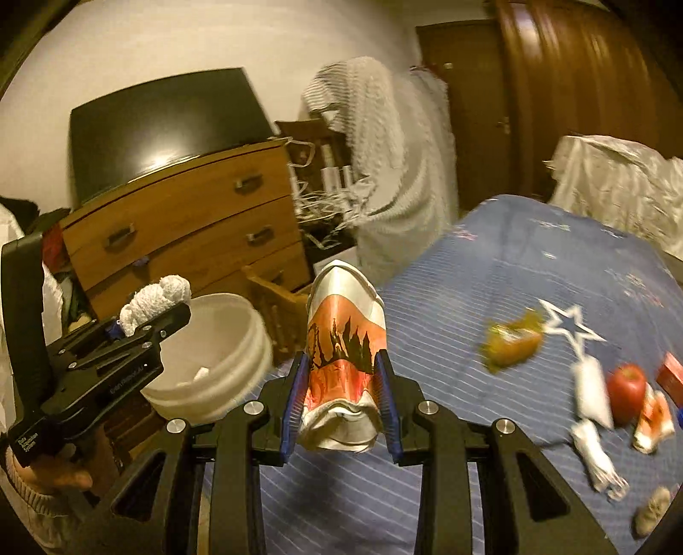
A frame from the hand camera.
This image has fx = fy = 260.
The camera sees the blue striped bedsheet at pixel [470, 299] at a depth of four hundred nine millimetres.
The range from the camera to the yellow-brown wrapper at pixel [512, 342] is two hundred seventy-three millimetres.
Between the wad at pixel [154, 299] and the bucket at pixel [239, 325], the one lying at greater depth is the bucket.
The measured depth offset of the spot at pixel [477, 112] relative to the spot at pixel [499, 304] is one thousand four hundred ten millimetres.
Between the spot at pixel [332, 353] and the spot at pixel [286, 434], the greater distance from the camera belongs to the spot at pixel [332, 353].
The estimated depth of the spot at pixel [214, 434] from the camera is sixty-seven millimetres.
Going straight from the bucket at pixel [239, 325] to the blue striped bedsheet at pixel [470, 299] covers four hundred twenty-three millimetres.
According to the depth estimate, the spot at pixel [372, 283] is one thousand two hundred seventy-one millimetres from the camera.
